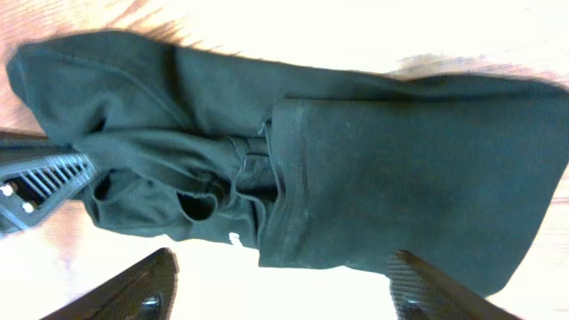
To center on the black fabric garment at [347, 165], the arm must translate right.
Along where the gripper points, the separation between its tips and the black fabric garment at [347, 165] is 11 cm.
